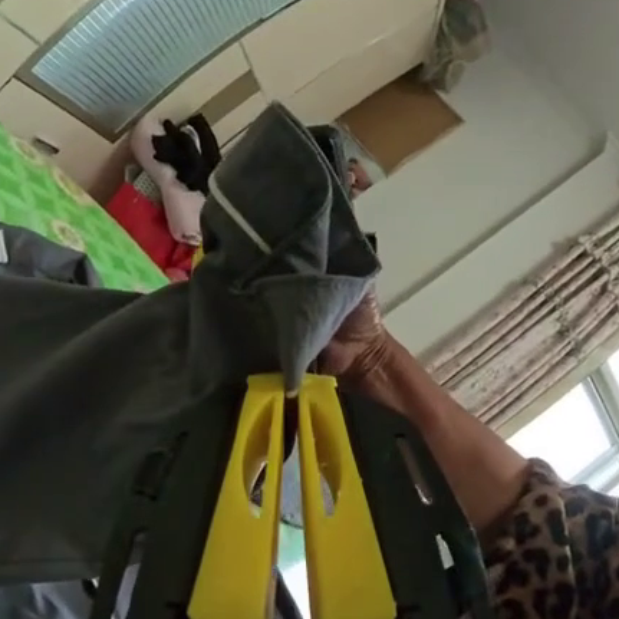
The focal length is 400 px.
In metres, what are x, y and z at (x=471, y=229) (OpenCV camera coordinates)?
(0.891, -0.462, 2.151)

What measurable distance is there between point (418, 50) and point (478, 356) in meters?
1.61

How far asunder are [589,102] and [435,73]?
3.615 ft

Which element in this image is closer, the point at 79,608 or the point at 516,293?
the point at 79,608

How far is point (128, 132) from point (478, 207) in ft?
5.90

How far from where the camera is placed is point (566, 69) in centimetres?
220.3

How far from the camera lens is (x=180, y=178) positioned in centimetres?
118.0

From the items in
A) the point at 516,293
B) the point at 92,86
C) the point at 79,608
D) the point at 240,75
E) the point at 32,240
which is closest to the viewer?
the point at 79,608

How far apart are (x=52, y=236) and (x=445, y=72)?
221.4cm

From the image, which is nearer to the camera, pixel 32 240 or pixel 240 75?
pixel 32 240

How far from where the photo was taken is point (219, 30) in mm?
1119

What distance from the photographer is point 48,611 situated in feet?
0.57

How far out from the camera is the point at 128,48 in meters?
0.95

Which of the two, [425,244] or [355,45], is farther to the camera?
[425,244]

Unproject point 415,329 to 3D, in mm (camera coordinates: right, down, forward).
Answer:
(551, 94, 2068)

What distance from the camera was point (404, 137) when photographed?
2221 millimetres

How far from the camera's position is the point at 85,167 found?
3.828 ft

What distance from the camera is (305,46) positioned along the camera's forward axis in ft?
4.67

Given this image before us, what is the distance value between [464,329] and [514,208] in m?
0.80

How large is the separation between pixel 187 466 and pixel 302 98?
192.3 cm

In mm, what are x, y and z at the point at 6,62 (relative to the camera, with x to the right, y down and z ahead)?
(-689, -630, 709)

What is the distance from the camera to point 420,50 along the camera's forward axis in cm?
192.4

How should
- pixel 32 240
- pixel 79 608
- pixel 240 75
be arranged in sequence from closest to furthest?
1. pixel 79 608
2. pixel 32 240
3. pixel 240 75
